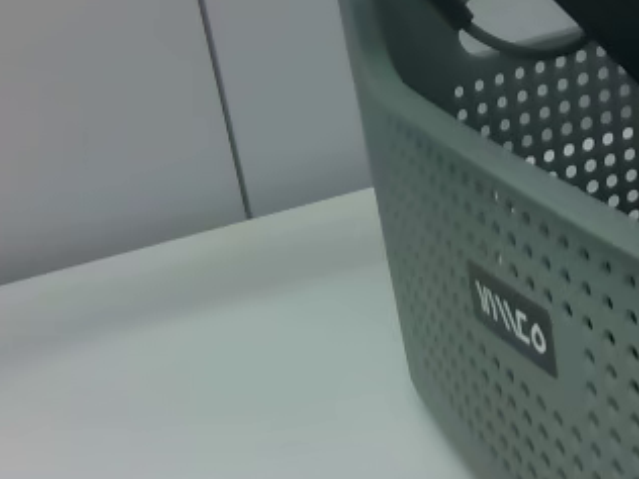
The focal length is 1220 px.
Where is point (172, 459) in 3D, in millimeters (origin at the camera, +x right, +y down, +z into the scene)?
(-61, 93, 515)

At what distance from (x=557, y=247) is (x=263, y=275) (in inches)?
14.05

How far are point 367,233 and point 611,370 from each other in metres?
0.383

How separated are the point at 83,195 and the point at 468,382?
0.376m

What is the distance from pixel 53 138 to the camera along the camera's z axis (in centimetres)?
71.8

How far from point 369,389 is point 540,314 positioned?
0.206m

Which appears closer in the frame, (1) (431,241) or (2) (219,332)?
(1) (431,241)

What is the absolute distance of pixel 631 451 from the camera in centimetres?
31.4

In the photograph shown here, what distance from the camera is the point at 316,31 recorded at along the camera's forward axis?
0.736m

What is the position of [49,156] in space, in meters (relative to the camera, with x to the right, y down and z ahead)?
(-0.154, -0.047, 0.721)

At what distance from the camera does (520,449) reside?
1.262 ft

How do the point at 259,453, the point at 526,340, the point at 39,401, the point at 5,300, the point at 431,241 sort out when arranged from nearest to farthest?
the point at 526,340, the point at 431,241, the point at 259,453, the point at 39,401, the point at 5,300

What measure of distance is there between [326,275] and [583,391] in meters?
0.330

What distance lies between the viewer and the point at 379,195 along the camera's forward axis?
1.537 feet

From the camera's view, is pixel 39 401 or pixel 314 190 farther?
pixel 314 190

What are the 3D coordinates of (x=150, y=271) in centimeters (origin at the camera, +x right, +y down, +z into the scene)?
(-9.4, 1.8, 69.5)

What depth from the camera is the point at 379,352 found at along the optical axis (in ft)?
1.853

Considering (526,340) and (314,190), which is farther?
(314,190)

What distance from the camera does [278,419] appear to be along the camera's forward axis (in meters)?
0.527

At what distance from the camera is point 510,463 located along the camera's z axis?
399 millimetres

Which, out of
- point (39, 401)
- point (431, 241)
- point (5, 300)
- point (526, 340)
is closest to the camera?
point (526, 340)

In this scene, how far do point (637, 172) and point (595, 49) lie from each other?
6.2cm

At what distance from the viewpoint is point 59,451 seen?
1.761ft
